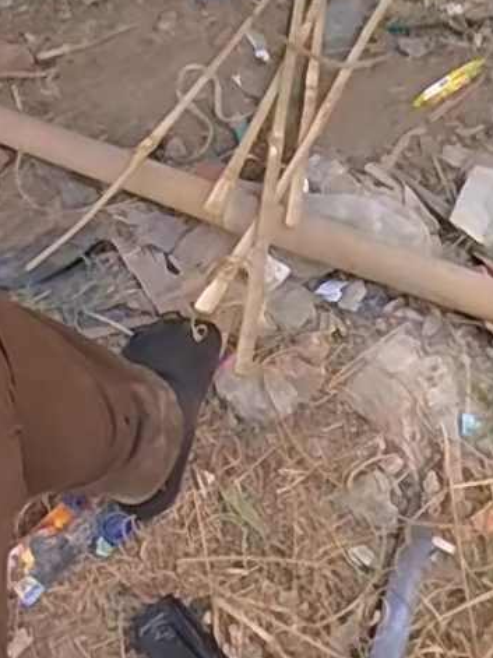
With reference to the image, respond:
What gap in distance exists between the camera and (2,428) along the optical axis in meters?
0.401

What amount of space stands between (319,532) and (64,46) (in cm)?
83.1

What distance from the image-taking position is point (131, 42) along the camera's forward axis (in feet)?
3.929

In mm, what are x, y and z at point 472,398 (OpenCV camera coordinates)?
(237, 74, 865)

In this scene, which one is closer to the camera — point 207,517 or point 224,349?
point 207,517

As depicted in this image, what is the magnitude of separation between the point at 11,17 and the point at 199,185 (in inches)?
18.59

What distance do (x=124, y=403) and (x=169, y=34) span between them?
2.446ft

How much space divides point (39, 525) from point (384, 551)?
330mm

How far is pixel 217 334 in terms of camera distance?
36.06 inches

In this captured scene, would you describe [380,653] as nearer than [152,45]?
Yes

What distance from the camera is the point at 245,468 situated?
82.1cm

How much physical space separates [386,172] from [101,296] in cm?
40.7

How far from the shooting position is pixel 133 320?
0.920 m

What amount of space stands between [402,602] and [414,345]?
0.285 meters

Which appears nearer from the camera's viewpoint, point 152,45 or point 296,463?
point 296,463

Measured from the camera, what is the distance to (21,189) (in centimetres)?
102.4

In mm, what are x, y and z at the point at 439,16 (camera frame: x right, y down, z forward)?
(293, -477, 1262)

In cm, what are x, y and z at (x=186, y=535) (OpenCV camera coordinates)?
(-5.8, 20.0, 77.8)

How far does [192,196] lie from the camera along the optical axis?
1.011m

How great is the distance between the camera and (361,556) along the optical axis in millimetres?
773

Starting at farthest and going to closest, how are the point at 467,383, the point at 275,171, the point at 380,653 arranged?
the point at 275,171
the point at 467,383
the point at 380,653

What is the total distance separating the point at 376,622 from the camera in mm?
732

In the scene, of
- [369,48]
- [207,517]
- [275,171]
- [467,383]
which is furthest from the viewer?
[369,48]
